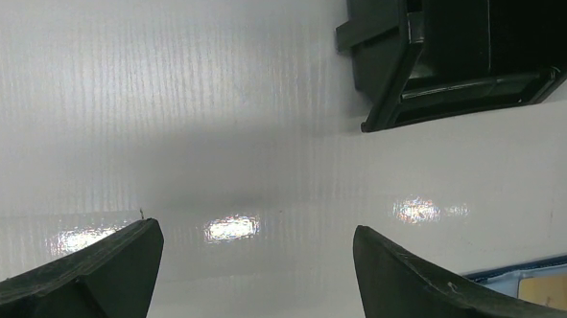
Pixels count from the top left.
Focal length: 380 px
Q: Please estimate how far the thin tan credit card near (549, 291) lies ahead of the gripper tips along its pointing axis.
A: 3.8 cm.
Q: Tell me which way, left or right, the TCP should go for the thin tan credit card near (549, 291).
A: Right.
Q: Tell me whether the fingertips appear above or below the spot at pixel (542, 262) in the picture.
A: Above.
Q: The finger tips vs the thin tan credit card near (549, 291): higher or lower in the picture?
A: Higher.
